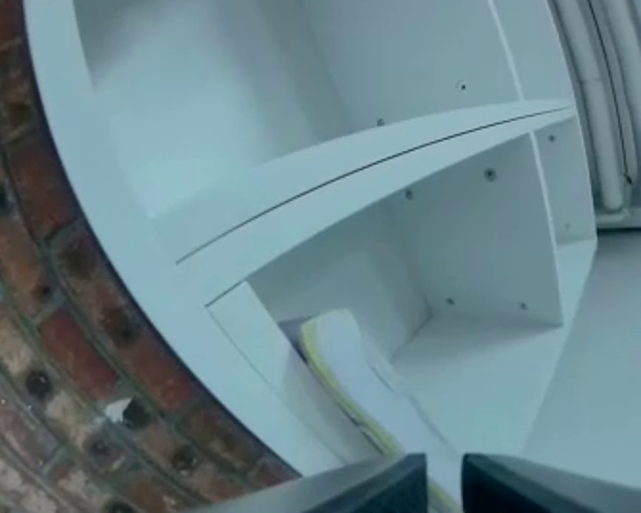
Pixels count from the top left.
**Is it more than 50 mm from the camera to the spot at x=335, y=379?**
Yes

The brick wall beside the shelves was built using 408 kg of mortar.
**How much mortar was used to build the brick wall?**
The brick wall was built using 408 kg of mortar.

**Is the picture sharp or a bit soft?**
A bit soft.

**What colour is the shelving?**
White.

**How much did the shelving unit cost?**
Can't tell from the photo.

